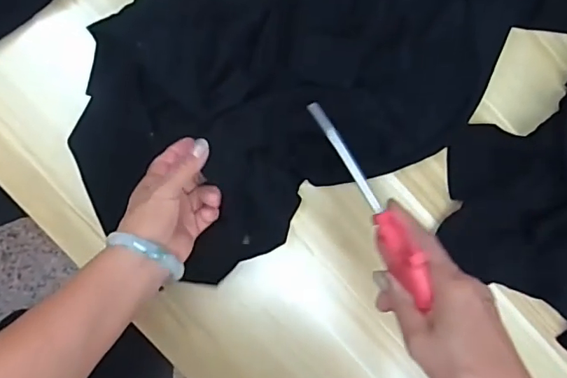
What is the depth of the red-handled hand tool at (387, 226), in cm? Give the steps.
Edges: (307, 109), (432, 289)
True size across the view ≈ 16.4 cm
Size in pixels = √((432 - 307)² + (289 - 109)²) = 219 px
Focal length ≈ 500 px
Depth = focal length · true size / size in pixels = 500 · 16.4 / 219 = 37.4 cm
